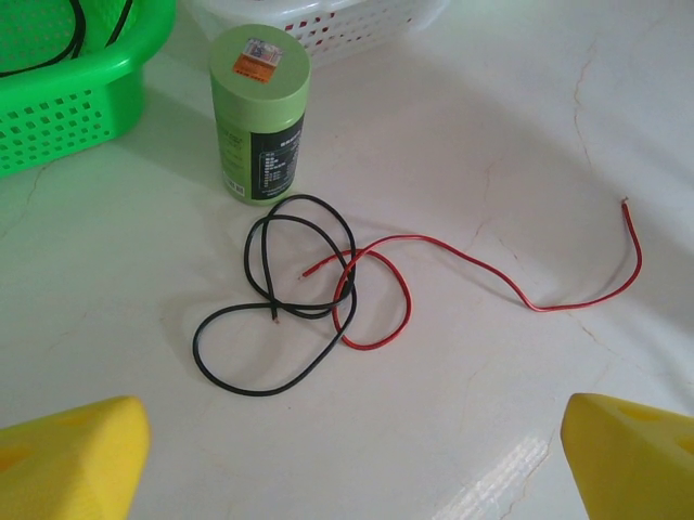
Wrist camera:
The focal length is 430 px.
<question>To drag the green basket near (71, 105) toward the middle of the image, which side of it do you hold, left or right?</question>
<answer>right</answer>
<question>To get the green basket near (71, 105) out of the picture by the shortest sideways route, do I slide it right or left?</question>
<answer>left</answer>
